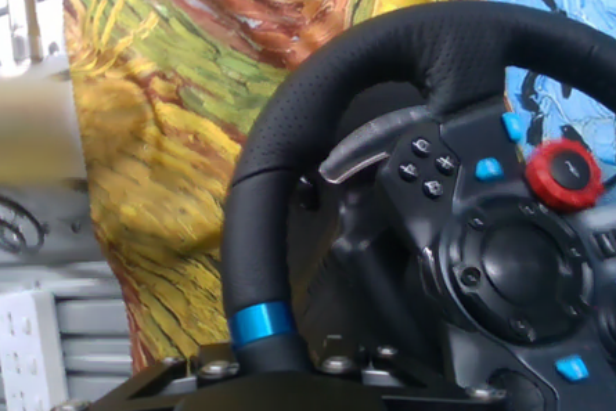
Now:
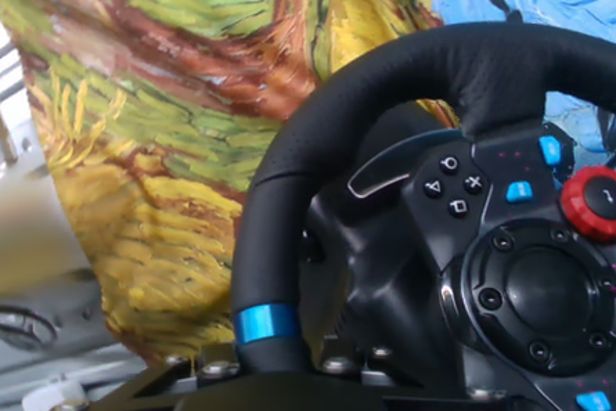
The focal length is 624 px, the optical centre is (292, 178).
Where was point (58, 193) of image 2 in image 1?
[75, 95]
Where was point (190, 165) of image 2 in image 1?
[204, 101]
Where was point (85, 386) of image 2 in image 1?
[57, 299]
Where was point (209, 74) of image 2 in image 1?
[246, 15]
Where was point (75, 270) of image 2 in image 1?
[72, 179]
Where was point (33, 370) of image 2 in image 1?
[10, 272]
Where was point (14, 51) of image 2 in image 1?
out of view
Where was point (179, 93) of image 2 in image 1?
[211, 29]
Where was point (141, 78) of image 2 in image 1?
[178, 6]
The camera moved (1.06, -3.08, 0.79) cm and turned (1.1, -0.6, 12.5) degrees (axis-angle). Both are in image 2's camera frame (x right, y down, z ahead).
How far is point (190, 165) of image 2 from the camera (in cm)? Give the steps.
Same point in image 1: (204, 101)
Lens distortion: small
Corrected for the turn = (204, 101) rotated by (-1.1, 0.6, -12.5) degrees = (198, 133)
Parallax in y = 133 - 165 = -32 px
Pixels from centre = 133 - 178 = -45 px
Depth = (focal length * move down - pixels from centre * move ahead) / parallax = (624 * (-3.08) - (-45) * 0.79) / (-32) = (-1921.92 - (-35.55)) / (-32) = -1886.37 / (-32) = 58.9 cm
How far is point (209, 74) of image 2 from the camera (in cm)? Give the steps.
Same point in image 1: (246, 15)
Lens distortion: small
Corrected for the turn = (246, 15) rotated by (-1.1, 0.6, -12.5) degrees = (220, 41)
Parallax in y = 41 - 74 = -33 px
Pixels from centre = 41 - 178 = -137 px
Depth = (focal length * move down - pixels from centre * move ahead) / parallax = (624 * (-3.08) - (-137) * 0.79) / (-33) = (-1921.92 - (-108.23)) / (-33) = -1813.69 / (-33) = 55.0 cm
